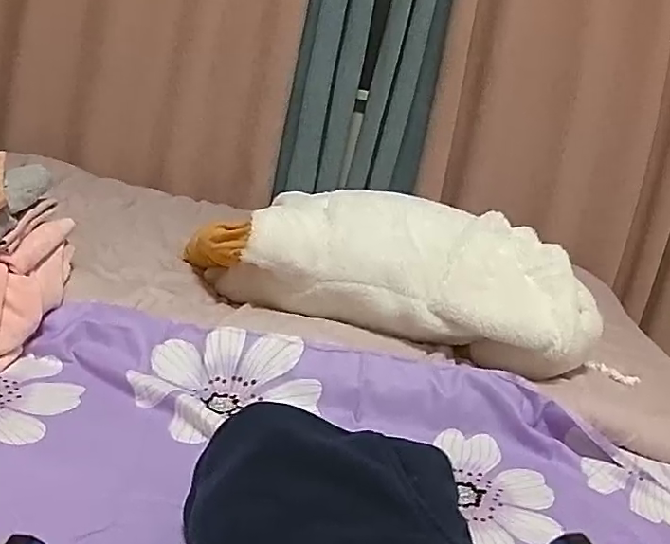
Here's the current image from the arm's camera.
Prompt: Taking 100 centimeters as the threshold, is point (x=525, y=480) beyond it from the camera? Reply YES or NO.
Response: NO

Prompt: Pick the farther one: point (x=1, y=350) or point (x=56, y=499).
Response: point (x=1, y=350)

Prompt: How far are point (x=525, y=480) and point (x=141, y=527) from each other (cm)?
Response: 43.7

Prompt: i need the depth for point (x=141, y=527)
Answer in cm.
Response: 44.1

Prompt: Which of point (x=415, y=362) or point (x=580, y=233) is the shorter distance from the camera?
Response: point (x=415, y=362)

